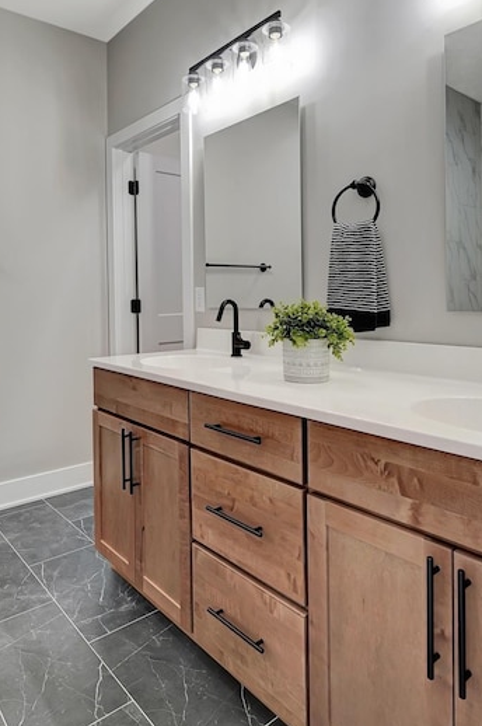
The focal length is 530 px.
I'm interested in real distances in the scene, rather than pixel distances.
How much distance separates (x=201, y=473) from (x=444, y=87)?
1245 millimetres

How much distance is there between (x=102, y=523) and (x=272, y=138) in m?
1.57

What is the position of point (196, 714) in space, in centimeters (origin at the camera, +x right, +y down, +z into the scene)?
(-12, 89, 150)

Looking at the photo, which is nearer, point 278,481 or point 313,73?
point 278,481

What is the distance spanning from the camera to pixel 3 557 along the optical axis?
2353 millimetres

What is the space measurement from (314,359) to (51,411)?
78.9 inches

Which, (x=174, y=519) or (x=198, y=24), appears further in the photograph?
(x=198, y=24)

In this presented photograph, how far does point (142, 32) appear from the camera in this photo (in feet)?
8.53

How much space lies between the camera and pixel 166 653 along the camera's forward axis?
173 cm

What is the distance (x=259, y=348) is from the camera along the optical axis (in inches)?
83.2

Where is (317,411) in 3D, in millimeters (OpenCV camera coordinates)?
(154, 89, 1123)

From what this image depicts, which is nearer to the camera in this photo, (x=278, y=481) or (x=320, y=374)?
(x=278, y=481)

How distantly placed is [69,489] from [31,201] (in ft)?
5.37

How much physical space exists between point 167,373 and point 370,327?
624 mm

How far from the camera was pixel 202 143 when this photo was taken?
229cm

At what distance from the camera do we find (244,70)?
1987 millimetres

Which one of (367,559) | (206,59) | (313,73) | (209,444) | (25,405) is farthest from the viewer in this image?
(25,405)

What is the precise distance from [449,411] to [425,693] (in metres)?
0.53

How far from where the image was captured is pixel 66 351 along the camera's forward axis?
120 inches

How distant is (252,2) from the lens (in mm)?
1930

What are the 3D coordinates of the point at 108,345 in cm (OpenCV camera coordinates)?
(-81, -13, 322)

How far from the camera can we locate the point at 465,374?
56.6 inches

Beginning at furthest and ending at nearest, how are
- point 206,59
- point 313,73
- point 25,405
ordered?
1. point 25,405
2. point 206,59
3. point 313,73
